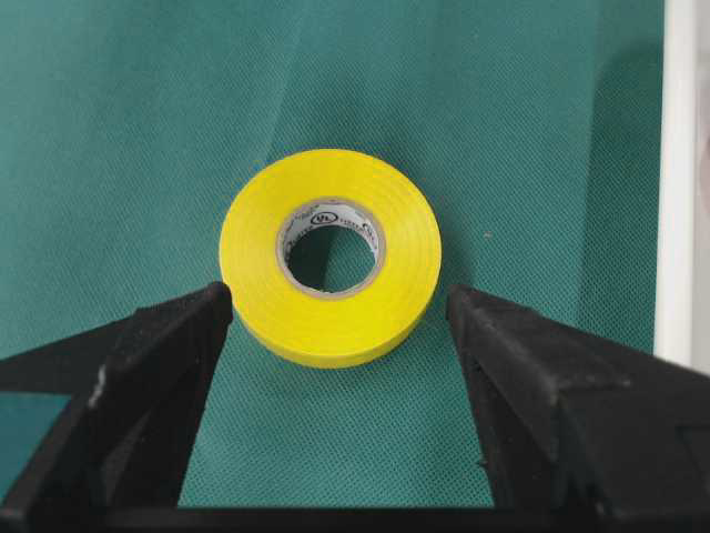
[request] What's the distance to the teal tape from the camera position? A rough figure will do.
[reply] The camera can't see the teal tape from here.
[request] what depth is the spot at pixel column 550, row 317 at
A rough figure will do.
[reply] I'd say 0.25 m.
[request] In this picture, how far from the camera is the yellow roll? A rough figure will do.
[reply] Looks like 0.26 m.
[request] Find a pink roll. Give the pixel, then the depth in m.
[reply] No pink roll in view, so I can't say.
[request] What's the length of the vector from the spot at pixel column 87, row 214 to the spot at pixel column 701, row 283? A rough figure will do.
[reply] Around 0.22 m, point to point.
